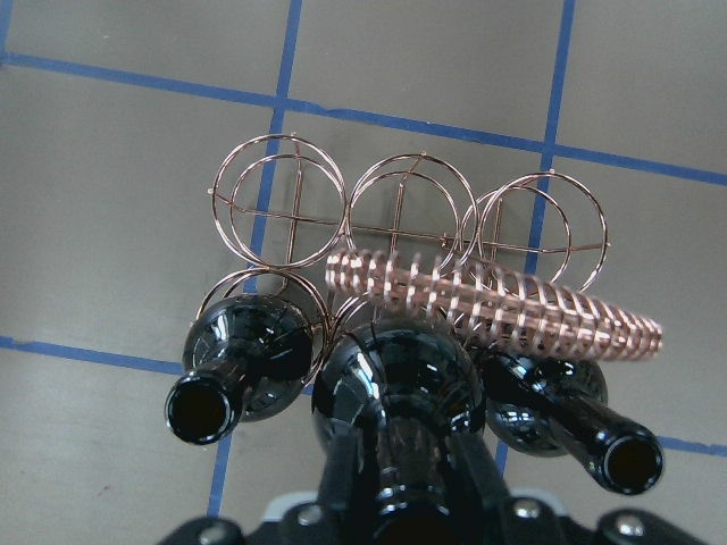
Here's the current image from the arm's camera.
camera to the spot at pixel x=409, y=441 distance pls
6 inches

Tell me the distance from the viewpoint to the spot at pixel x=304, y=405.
18 inches

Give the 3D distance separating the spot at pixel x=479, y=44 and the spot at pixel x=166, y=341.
15 inches

